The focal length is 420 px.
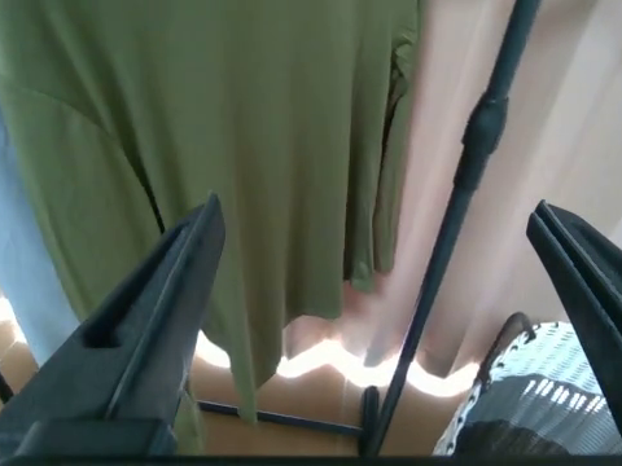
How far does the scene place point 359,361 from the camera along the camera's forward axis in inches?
41.04

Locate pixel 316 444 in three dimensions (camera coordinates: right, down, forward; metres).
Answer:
(0.014, 0.468, 0.932)

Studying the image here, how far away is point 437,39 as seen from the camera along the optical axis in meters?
0.55

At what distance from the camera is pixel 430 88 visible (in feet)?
1.95

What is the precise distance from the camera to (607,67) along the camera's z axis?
1.882ft

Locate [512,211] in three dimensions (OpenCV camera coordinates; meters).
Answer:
(0.370, -0.039, 0.746)

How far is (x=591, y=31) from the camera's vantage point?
0.54 meters

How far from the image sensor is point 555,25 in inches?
21.15

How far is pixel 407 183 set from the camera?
70.9cm

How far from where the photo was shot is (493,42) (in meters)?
0.55

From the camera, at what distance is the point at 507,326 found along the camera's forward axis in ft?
2.41
